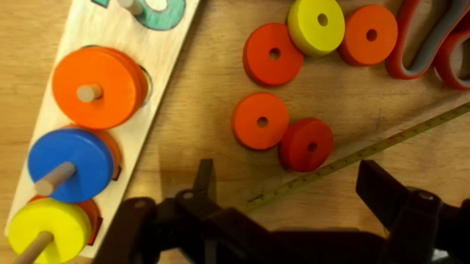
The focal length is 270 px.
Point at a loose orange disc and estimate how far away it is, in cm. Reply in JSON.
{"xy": [367, 49], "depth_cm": 16.8}
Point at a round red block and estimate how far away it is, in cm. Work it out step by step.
Location: (303, 158)
Edge pixels: (293, 170), (319, 120)
Apparent size = sqrt((319 - 293)**2 + (170 - 120)**2) = 56 px
Physical size ~ 3.6 cm
Depth = focal length * physical size / apparent size = 270 * 3.6 / 56 = 17.4 cm
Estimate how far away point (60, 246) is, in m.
0.138
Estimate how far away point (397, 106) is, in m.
0.191
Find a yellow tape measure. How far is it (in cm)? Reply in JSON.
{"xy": [392, 139], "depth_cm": 18.4}
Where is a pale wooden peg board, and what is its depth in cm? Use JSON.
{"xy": [137, 124], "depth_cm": 14.7}
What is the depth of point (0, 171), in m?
0.160
